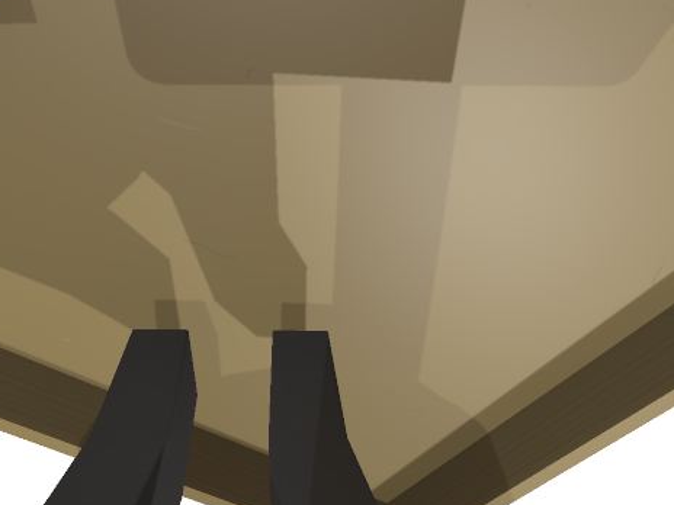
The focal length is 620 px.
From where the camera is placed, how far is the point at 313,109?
0.09m

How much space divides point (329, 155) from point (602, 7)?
0.04 meters

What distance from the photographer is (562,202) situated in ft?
0.34

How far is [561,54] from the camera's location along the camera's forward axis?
9.0 centimetres

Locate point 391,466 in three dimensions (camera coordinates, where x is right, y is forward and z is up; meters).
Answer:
(0.013, 0.152, -0.053)

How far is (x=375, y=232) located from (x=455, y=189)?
1.6cm

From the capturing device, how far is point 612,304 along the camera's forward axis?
0.12 meters

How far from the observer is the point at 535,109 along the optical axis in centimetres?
9.5

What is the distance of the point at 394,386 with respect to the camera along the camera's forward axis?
5.27 inches

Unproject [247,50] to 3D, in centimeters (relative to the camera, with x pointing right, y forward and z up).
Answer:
(-1.3, 8.8, 2.9)

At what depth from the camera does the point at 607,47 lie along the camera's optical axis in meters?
0.09

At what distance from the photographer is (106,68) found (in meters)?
0.09

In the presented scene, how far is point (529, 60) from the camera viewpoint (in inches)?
3.55

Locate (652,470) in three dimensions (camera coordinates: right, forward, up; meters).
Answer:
(0.079, 0.159, -0.055)

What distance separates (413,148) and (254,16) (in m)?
0.03
